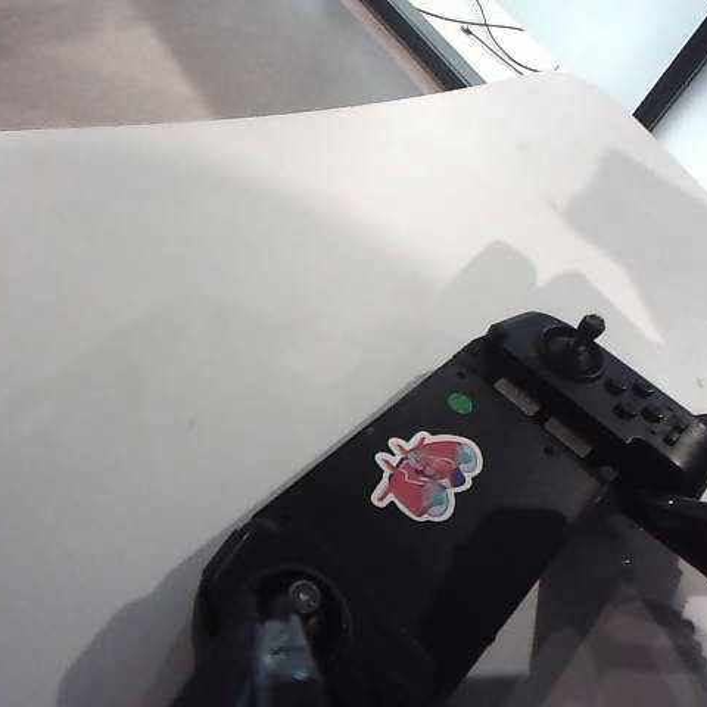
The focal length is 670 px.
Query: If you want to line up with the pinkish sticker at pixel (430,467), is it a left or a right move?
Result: Easy: right.
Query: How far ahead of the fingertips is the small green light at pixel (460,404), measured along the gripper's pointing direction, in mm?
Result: The small green light at pixel (460,404): 163 mm.
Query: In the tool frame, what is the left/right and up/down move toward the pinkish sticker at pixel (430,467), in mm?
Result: Move the gripper 46 mm right and 77 mm down.
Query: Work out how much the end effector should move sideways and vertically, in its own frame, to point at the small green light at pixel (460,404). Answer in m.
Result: It's 0.061 m right and 0.069 m down.
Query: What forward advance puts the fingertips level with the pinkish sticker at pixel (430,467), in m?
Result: Approximately 0.132 m.
